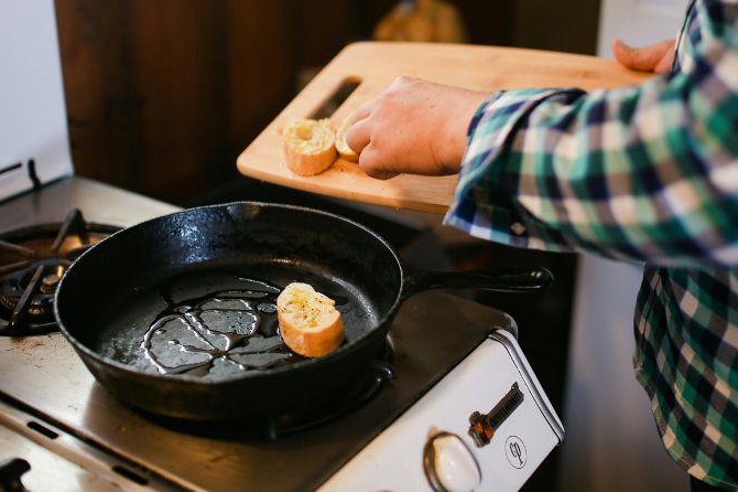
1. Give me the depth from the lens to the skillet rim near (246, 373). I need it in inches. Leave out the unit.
37.8
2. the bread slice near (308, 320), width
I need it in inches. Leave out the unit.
2.3
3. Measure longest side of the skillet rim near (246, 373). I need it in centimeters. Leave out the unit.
23.4
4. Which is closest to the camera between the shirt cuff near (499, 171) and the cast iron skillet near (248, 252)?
shirt cuff
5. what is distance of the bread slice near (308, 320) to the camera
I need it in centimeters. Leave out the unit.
100.0
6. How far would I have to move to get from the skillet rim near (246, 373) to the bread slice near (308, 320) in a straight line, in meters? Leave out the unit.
0.067
